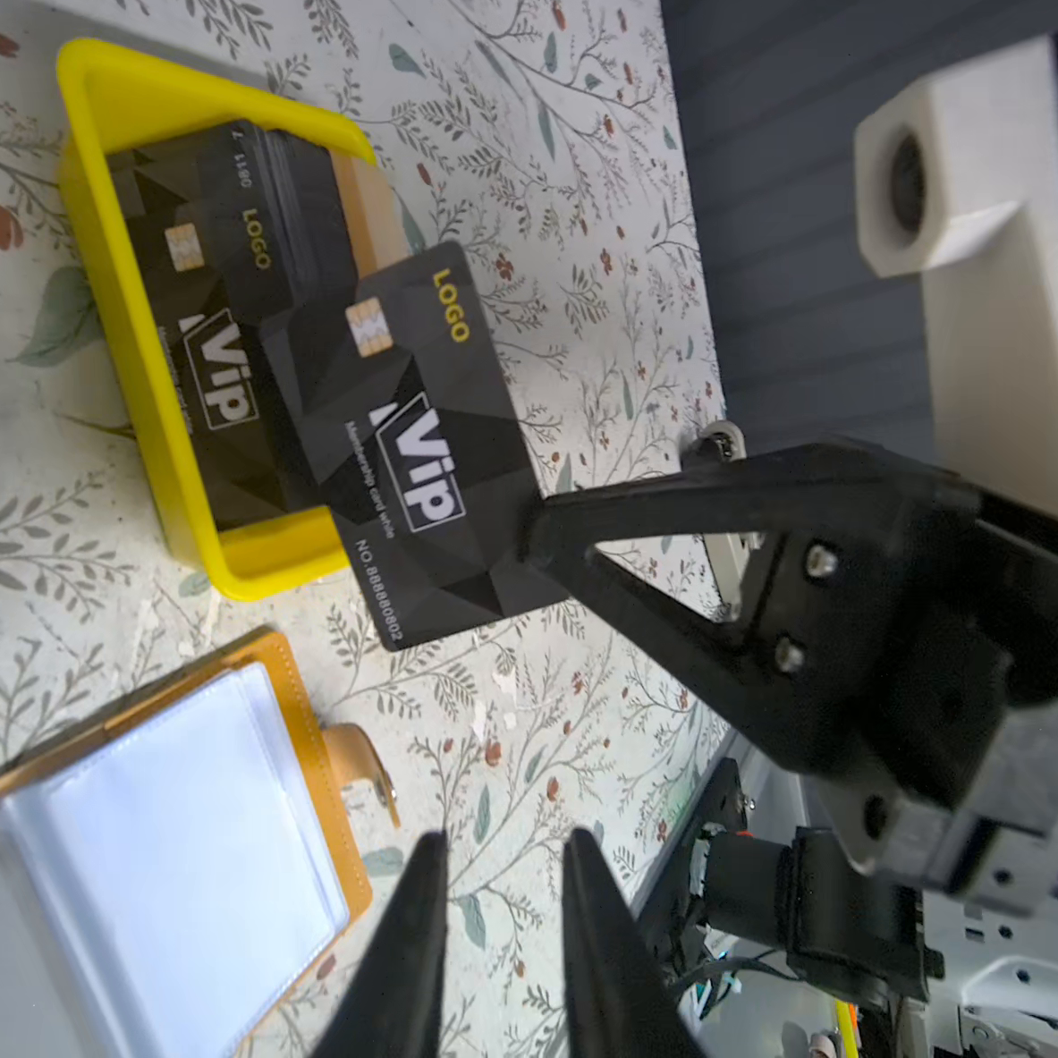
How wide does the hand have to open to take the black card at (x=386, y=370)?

The estimated width of the black card at (x=386, y=370) is 5.2 centimetres.

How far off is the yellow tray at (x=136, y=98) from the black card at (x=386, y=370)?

The straight-line distance between the black card at (x=386, y=370) and the yellow tray at (x=136, y=98) is 9.4 centimetres.

